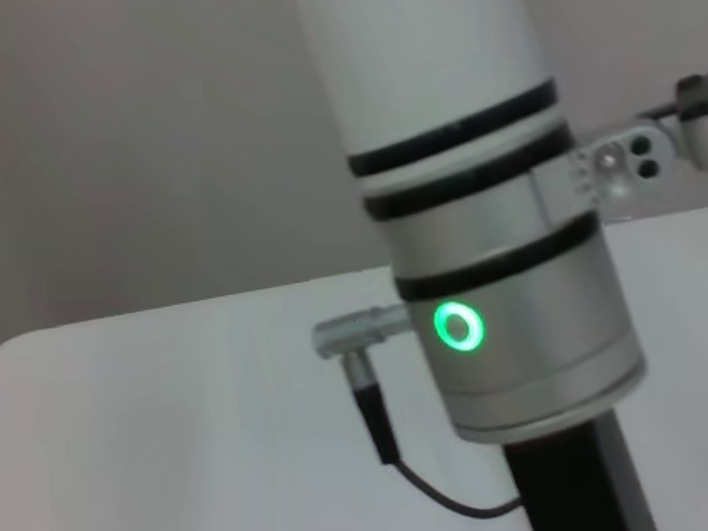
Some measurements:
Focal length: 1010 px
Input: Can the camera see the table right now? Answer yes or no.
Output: yes
